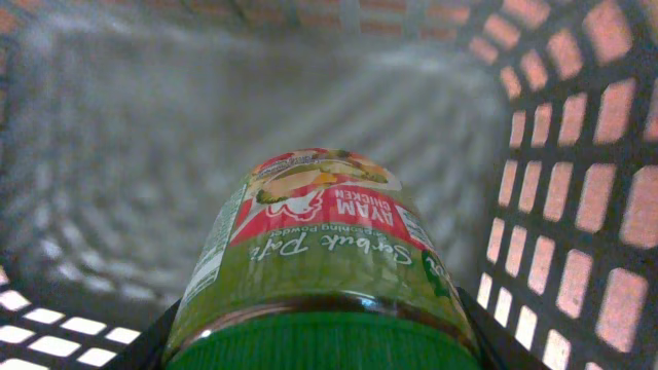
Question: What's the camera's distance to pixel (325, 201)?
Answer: Somewhere near 0.082 metres.

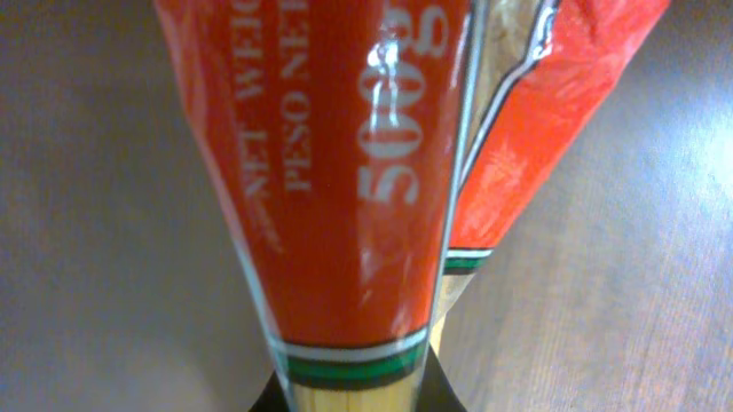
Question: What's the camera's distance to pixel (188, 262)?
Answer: Somewhere near 0.239 metres.

